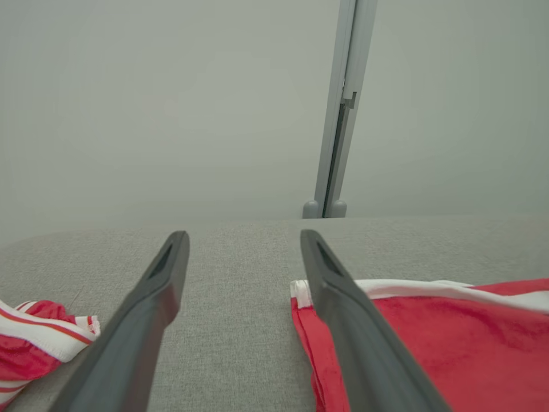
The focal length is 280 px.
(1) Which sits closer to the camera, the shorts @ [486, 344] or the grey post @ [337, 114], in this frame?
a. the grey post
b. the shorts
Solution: b
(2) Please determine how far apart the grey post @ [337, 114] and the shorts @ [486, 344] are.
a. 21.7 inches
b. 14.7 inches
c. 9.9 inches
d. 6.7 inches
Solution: a
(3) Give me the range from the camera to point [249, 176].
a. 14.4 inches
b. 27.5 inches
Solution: b
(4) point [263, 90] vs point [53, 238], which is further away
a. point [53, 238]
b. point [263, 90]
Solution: b
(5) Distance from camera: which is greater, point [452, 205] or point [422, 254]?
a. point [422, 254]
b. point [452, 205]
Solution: b
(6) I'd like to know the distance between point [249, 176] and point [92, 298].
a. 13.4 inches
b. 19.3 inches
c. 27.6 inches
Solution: b
